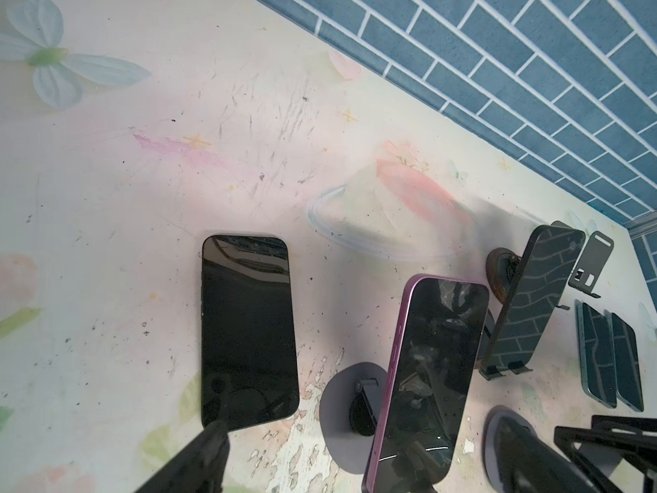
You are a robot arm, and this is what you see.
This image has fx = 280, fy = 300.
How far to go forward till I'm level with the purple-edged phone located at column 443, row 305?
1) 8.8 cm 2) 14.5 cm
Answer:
1
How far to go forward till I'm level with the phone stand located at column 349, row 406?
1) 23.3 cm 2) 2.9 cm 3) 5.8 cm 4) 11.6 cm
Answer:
4
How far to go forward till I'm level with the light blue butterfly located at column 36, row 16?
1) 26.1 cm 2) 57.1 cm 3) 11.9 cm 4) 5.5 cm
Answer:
1
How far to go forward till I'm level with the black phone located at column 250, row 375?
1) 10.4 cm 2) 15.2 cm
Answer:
1
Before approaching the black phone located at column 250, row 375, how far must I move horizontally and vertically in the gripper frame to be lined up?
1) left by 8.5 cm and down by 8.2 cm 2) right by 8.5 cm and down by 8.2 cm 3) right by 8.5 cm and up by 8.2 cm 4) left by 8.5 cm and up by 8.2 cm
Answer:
1
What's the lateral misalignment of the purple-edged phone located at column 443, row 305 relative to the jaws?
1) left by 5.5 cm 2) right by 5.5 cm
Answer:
2
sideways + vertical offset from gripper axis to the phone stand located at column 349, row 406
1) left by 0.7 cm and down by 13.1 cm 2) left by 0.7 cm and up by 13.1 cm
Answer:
1
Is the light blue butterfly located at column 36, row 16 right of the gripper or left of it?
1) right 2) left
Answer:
2
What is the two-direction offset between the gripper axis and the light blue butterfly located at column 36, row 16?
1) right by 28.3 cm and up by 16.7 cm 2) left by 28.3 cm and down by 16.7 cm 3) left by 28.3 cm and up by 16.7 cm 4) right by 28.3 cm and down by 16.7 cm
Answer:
3
